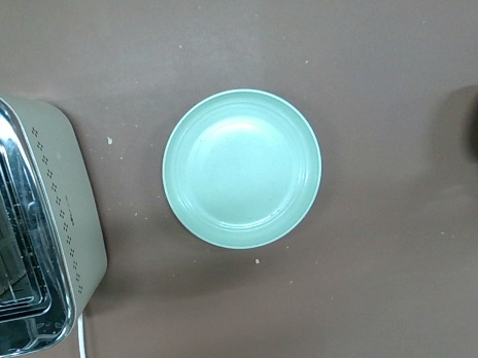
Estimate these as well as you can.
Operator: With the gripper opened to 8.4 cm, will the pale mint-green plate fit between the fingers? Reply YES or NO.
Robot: NO
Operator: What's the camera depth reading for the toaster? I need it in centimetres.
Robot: 34
